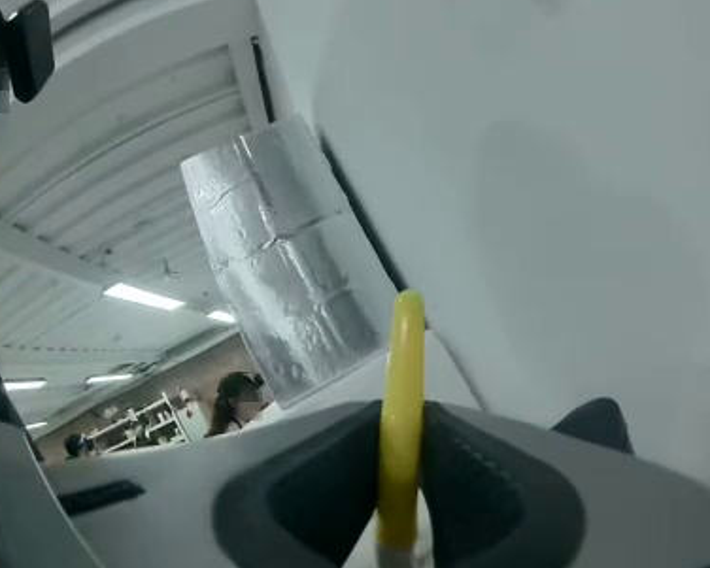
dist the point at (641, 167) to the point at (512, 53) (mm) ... 141
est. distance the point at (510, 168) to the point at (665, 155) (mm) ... 144
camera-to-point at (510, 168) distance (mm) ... 236
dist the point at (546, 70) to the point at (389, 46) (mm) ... 244
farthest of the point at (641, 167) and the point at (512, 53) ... point at (512, 53)
